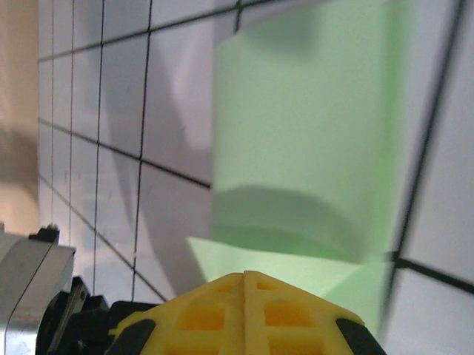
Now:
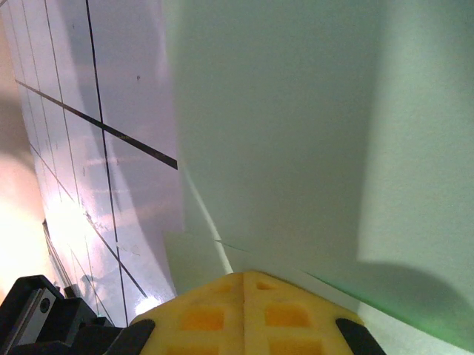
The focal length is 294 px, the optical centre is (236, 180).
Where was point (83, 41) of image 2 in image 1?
[135, 100]
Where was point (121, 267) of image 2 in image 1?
[135, 275]
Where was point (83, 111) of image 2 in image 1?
[121, 148]
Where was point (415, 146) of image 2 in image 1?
[337, 169]
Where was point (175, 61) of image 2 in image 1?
[214, 121]
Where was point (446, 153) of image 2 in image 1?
[348, 171]
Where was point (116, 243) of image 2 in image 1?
[134, 254]
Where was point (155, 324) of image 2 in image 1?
on the gripper
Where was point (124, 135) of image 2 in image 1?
[162, 166]
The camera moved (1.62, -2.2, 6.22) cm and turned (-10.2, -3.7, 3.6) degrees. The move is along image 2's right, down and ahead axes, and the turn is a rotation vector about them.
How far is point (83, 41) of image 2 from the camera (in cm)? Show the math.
In image 1: (135, 100)
Lens distortion: small
With the camera's turn undone = (135, 100) rotated by (10.2, 3.7, -3.6) degrees = (143, 49)
Shift in x = 143 - 83 = 60 px
Pixels from centre = 143 - 236 = -93 px
Depth = (focal length * move right - pixels from centre * move ahead) / shift = (294 * 1.62 - (-93) * 6.22) / 60 = (476.28 - (-578.46)) / 60 = 1054.74 / 60 = 17.6 cm
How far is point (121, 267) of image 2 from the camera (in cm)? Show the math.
In image 1: (135, 275)
Lens distortion: small
With the camera's turn undone = (135, 275) rotated by (10.2, 3.7, -3.6) degrees = (164, 224)
Shift in x = 164 - 121 = 43 px
Pixels from centre = 164 - 236 = -72 px
Depth = (focal length * move right - pixels from centre * move ahead) / shift = (294 * 1.62 - (-72) * 6.22) / 43 = (476.28 - (-447.84)) / 43 = 924.12 / 43 = 21.5 cm
